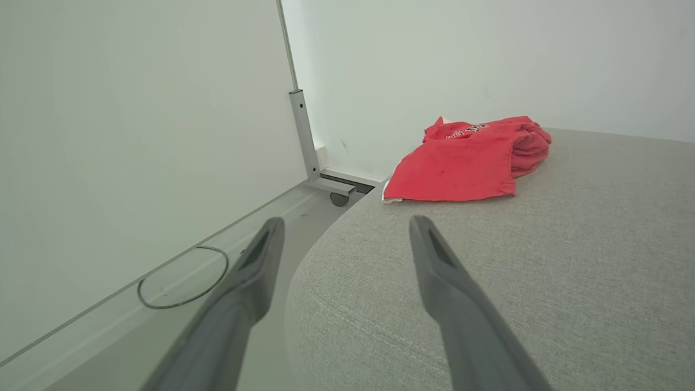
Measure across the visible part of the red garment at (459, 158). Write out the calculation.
Physical size: about 17.5 cm
Endpoints: (403, 159), (545, 158)
Apparent size = sqrt((545 - 403)^2 + (159 - 158)^2) = 142 px
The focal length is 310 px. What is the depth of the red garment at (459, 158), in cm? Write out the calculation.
Distance from the camera = focal length * physical size / apparent size = 310 * 17.5 / 142 = 38.2 cm
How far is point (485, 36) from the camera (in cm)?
66.7
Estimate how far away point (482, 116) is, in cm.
74.8
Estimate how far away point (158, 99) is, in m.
0.70
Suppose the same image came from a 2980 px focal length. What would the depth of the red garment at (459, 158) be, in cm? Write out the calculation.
Distance from the camera = focal length * physical size / apparent size = 2980 * 17.5 / 142 = 367.3 cm
